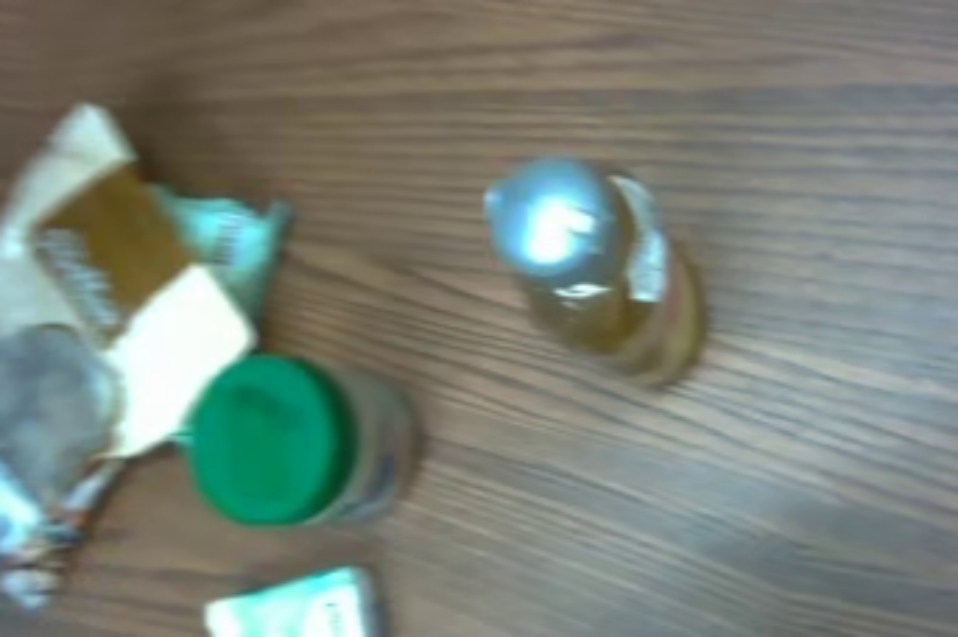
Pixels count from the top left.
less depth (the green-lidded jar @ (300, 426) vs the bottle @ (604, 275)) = bottle
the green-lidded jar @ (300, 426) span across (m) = 0.062
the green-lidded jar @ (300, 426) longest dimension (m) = 0.096
